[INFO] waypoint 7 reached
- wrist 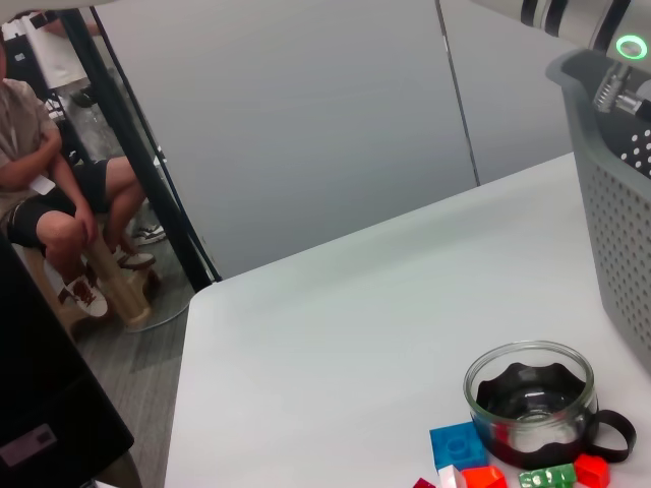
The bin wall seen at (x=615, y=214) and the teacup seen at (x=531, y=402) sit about 0.128 m from each other.
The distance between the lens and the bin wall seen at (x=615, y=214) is 0.361 m.
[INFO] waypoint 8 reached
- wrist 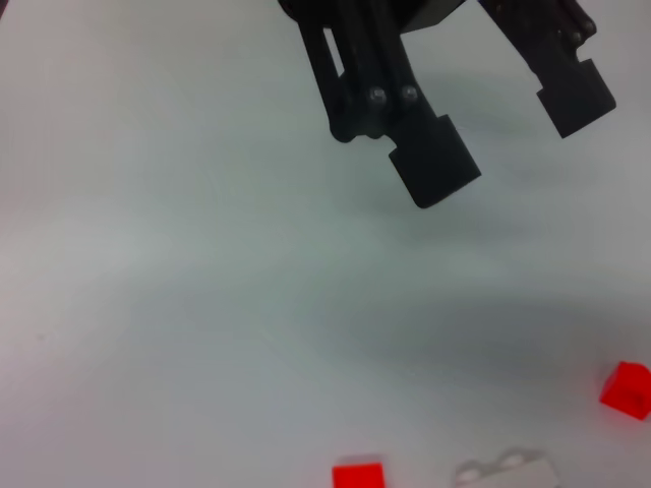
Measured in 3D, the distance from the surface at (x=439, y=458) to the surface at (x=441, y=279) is 0.073 m.
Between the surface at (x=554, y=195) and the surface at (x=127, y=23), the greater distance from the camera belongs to the surface at (x=127, y=23).
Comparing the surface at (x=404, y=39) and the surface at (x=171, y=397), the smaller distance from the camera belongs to the surface at (x=171, y=397).
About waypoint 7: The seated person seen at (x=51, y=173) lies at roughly 2.070 m from the camera.
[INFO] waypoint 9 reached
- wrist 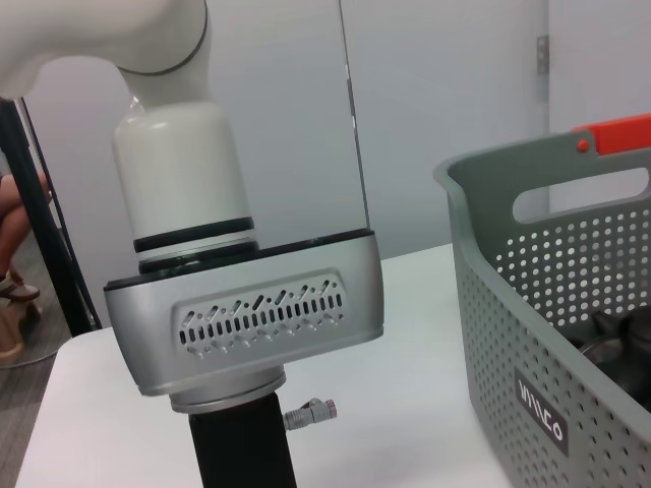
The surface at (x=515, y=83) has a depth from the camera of 0.752 m.
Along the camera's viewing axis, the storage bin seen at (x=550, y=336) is 0.285 m out.
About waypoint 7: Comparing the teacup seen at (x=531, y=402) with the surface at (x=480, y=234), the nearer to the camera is the teacup seen at (x=531, y=402).
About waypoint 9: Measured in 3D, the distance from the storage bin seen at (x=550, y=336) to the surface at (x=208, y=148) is 0.180 m.
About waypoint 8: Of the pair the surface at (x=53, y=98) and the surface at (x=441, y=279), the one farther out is the surface at (x=53, y=98).
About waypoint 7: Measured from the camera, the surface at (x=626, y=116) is 0.428 m away.
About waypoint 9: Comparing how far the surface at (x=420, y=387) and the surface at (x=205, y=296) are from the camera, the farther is the surface at (x=420, y=387).
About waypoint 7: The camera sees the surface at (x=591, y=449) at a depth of 0.355 m.
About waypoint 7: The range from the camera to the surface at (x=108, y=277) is 2.139 m.
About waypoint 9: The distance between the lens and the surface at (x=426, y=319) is 0.596 m.
